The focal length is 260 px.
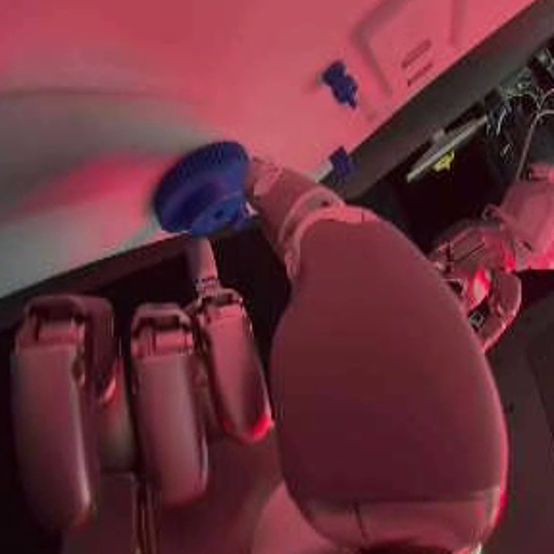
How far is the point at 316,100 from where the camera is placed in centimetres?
14.5

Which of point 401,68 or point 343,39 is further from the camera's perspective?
point 401,68

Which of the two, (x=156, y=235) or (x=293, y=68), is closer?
(x=293, y=68)

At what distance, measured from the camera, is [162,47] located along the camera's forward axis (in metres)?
0.06

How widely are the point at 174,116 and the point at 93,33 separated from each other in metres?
0.05

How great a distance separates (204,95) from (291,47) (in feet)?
0.13

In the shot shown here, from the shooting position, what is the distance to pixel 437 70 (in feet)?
0.59

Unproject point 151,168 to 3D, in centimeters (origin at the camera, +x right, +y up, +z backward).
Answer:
(-5.9, 4.1, -11.0)

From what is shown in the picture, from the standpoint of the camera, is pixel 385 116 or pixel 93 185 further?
pixel 385 116

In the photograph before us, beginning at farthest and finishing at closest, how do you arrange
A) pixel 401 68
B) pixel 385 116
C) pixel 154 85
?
pixel 385 116
pixel 401 68
pixel 154 85

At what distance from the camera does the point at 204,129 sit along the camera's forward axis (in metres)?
0.11

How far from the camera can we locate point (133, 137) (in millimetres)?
87

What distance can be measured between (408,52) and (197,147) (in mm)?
137

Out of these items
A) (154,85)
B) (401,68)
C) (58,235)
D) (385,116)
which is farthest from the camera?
(385,116)

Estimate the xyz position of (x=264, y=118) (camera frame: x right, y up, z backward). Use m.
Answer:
(-0.007, 0.070, -0.132)

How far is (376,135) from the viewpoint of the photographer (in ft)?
0.91

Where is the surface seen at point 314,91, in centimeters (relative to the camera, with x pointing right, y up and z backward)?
(2.2, 8.6, -13.5)

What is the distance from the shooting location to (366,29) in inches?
3.99

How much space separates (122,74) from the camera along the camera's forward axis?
60 millimetres

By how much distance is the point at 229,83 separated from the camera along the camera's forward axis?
0.10 metres

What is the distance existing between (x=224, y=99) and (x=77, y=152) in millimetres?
62

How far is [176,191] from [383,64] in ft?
0.44

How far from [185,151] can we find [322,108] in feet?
0.31
